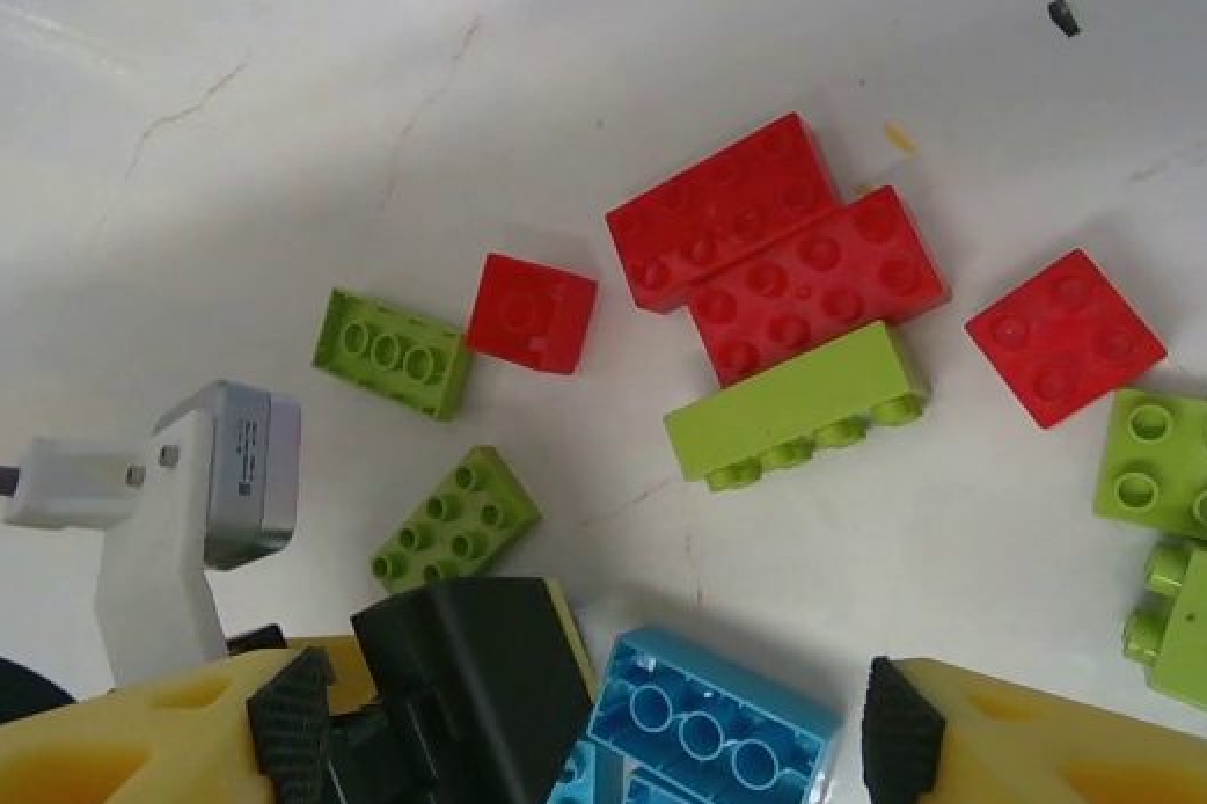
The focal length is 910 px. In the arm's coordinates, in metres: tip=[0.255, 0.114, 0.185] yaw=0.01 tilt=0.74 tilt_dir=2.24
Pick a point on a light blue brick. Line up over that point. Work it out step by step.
Light blue brick: at (714, 728)
Where the gripper would land: (906, 550)
Offset right in the image ≈ -0.051 m
Offset up in the image ≈ -0.050 m
Image right, in the arm's axes = (cos(yaw), sin(yaw)) = (cos(0.01), sin(0.01)) = (1.000, 0.010)
Image up, in the arm's axes = (-sin(yaw), cos(yaw)) = (-0.010, 1.000)
Move = offset right * image right + offset up * image up = -0.051 * (1.000, 0.010) + (-0.050) * (-0.010, 1.000) = (-0.050, -0.051) m
New position = tip + move = (0.255, 0.114) + (-0.050, -0.051) = (0.205, 0.063) m
Distance to move = sqrt((-0.050)^2 + (-0.051)^2) = 0.071 m
Lined up already (within 0.02 m)? 0.071 >= 0.02, so no
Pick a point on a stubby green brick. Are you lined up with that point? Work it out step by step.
Stubby green brick: at (478, 510)
Where the gripper would land: (906, 550)
Offset right in the image ≈ -0.132 m
Offset up in the image ≈ 0.006 m
Image right, in the arm's axes = (cos(yaw), sin(yaw)) = (cos(0.01), sin(0.01)) = (1.000, 0.010)
Image up, in the arm's axes = (-sin(yaw), cos(yaw)) = (-0.010, 1.000)
Move = offset right * image right + offset up * image up = -0.132 * (1.000, 0.010) + 0.006 * (-0.010, 1.000) = (-0.132, 0.005) m
New position = tip + move = (0.255, 0.114) + (-0.132, 0.005) = (0.123, 0.119) m
Distance to move = sqrt((-0.132)^2 + 0.005^2) = 0.132 m
Lined up (within 0.02 m)? 0.132 >= 0.02, so no
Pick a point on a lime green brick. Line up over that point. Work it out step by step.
Lime green brick: at (807, 404)
Where the gripper would land: (906, 550)
Offset right in the image ≈ -0.018 m
Offset up in the image ≈ 0.038 m
Image right, in the arm's axes = (cos(yaw), sin(yaw)) = (cos(0.01), sin(0.01)) = (1.000, 0.010)
Image up, in the arm's axes = (-sin(yaw), cos(yaw)) = (-0.010, 1.000)
Move = offset right * image right + offset up * image up = -0.018 * (1.000, 0.010) + 0.038 * (-0.010, 1.000) = (-0.018, 0.038) m
New position = tip + move = (0.255, 0.114) + (-0.018, 0.038) = (0.237, 0.152) m
Distance to move = sqrt((-0.018)^2 + 0.038^2) = 0.042 m
Lined up already (within 0.02 m)? 0.042 >= 0.02, so no
